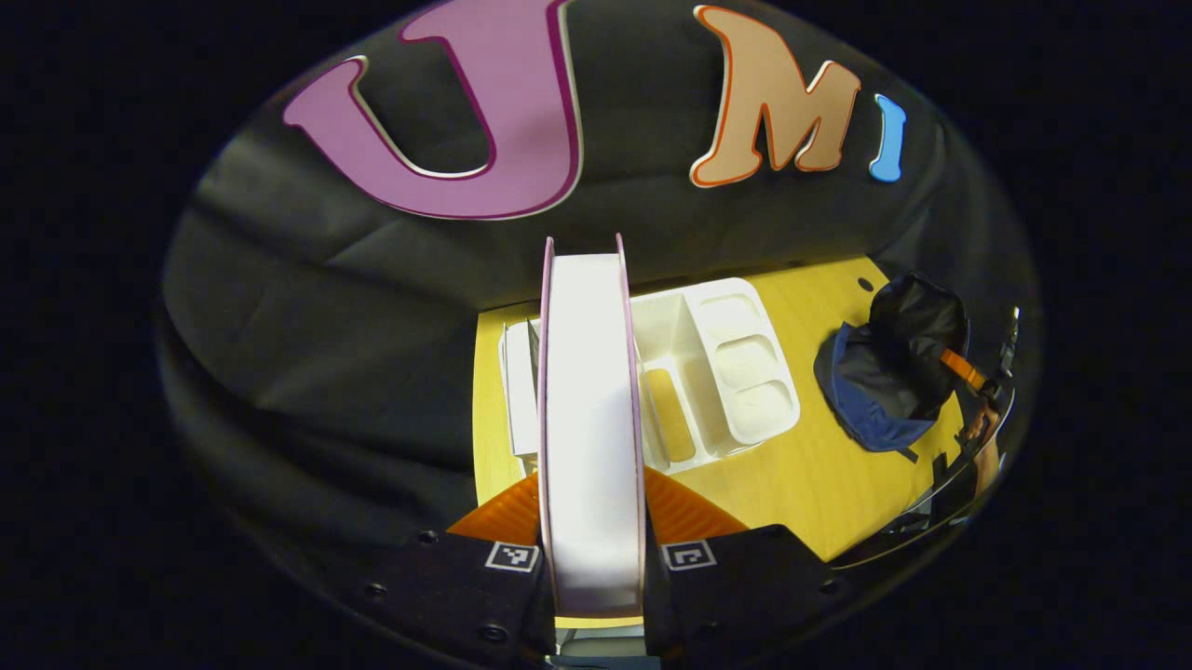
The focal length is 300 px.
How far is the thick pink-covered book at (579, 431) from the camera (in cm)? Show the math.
Actual size ≈ 3.7 cm
Edge pixels: (540, 433), (639, 428)
Size in pixels = √((639 - 540)² + (433 - 428)²) = 99 px
Depth = focal length × actual size / size in pixels = 300 × 3.7 / 99 = 11.2 cm
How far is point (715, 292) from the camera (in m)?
0.365
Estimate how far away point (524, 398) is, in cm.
25.7
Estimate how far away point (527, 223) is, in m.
0.323
